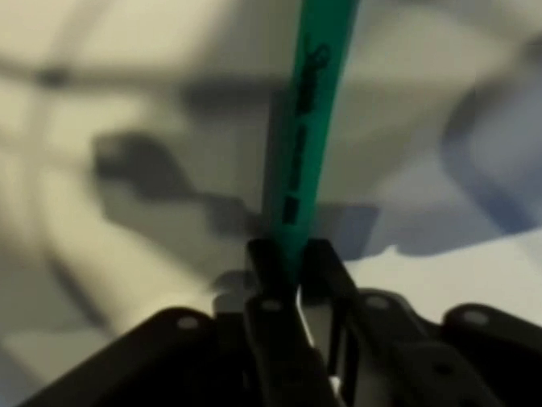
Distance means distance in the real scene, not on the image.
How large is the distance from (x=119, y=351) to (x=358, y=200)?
8.4 centimetres

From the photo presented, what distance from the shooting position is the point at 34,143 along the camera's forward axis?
0.14m

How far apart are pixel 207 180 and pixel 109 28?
4.7cm

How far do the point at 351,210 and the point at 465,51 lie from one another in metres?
0.05

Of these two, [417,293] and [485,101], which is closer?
[485,101]

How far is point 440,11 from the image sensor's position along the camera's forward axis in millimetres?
139

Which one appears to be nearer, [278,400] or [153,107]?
[278,400]

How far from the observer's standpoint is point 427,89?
150 millimetres

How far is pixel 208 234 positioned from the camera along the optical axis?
0.552 ft

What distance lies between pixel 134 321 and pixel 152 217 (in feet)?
0.14

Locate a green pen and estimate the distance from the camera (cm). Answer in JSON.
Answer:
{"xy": [318, 93], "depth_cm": 13.4}

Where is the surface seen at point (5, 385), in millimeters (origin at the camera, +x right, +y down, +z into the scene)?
(-94, 65, 197)

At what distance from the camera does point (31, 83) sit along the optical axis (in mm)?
135

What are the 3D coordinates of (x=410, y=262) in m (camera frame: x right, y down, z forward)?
(0.040, 0.017, 0.182)

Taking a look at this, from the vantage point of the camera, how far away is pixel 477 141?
160 mm

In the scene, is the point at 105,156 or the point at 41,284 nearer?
the point at 105,156

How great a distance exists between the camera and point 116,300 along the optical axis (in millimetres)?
179

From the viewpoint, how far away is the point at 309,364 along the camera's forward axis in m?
0.10
